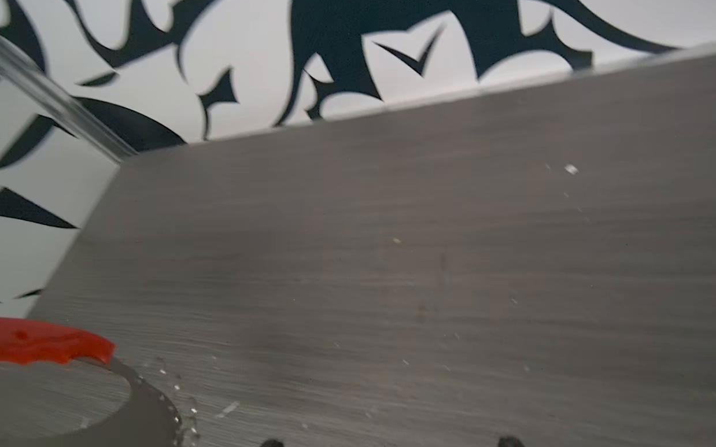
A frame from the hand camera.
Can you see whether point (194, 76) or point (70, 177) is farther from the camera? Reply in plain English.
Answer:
Between point (194, 76) and point (70, 177), the more distant from the lens is point (70, 177).
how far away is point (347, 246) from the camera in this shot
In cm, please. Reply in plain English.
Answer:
The camera depth at point (347, 246) is 38.7cm.
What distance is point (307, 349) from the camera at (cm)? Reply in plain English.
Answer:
The z-distance from the camera to point (307, 349) is 34.5cm.
